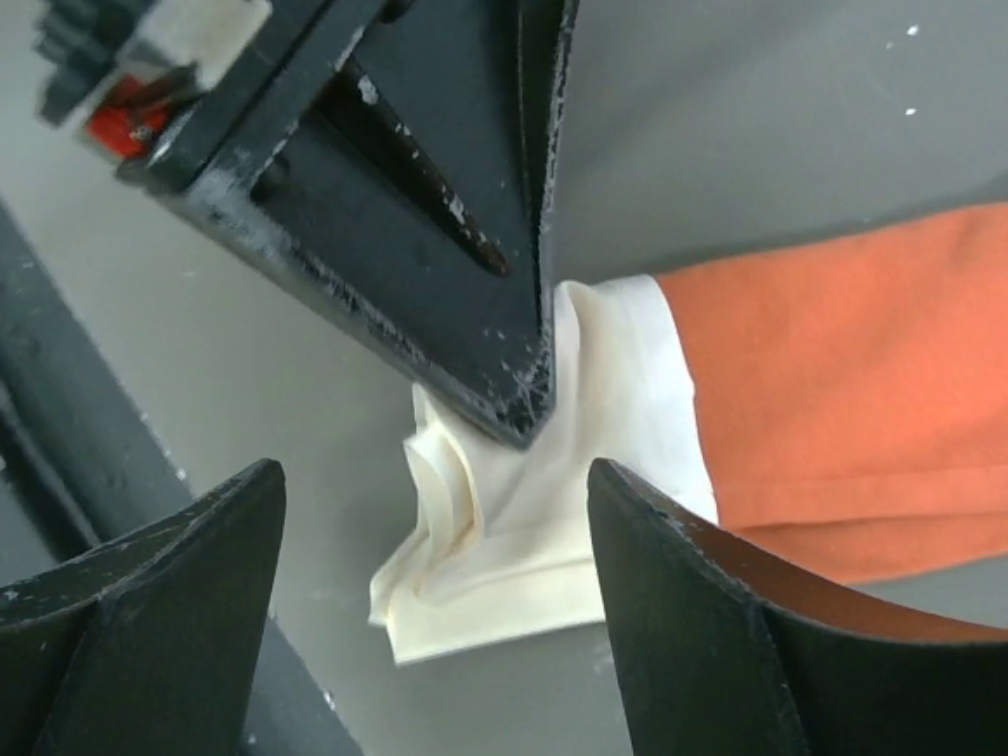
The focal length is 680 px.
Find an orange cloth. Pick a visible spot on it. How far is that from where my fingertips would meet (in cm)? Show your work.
Where the fingertips would meet: pixel (435, 476), depth ≈ 14.9 cm
Orange cloth: pixel (847, 359), depth ≈ 15.9 cm
Ahead = object depth - fingertip depth = 15.9 - 14.9 = 1.0 cm
Right of the fingertips ≈ 9.7 cm
Down from the fingertips ≈ -2.6 cm
Total distance = √(ahead² + right² + down²) = √(1.0² + 9.7² + (-2.6)²) = 10.1 cm
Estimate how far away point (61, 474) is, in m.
0.190
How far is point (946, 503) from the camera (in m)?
0.156
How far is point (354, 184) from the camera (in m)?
0.098
